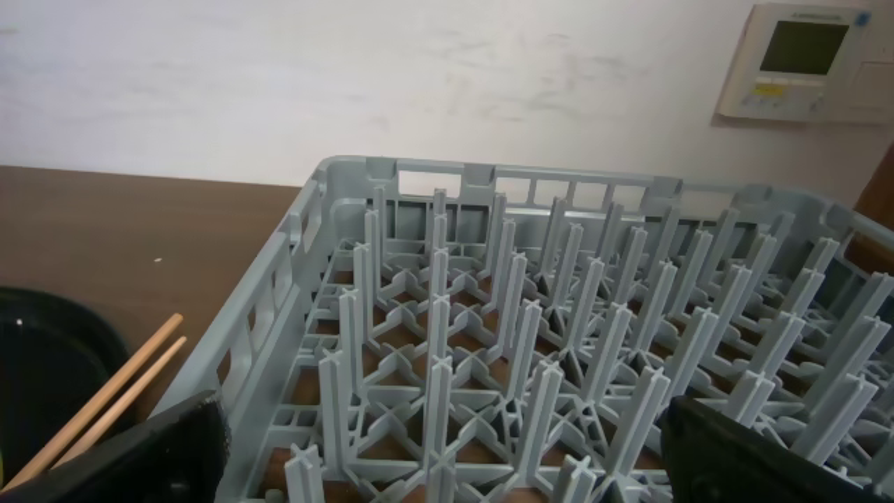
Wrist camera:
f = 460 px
Question: How far in the gripper's pointing direction does the grey plastic lattice rack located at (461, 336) lie beyond the fingertips, in cm? Round it. Just the number.
Answer: 23

Question: The grey plastic lattice rack: left or right of the hand?
Answer: right

